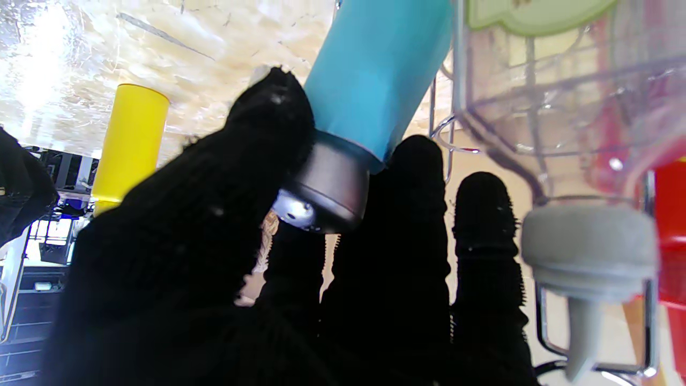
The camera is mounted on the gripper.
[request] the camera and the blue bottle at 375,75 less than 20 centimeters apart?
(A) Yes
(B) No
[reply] A
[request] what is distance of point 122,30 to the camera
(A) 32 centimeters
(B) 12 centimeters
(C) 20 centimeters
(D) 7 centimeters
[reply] C
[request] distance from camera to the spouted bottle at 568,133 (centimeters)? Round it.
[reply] 5 centimeters
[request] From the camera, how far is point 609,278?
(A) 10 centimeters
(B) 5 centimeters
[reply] B
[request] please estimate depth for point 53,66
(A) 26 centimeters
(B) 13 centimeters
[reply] A
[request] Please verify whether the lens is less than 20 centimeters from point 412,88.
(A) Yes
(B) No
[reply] A
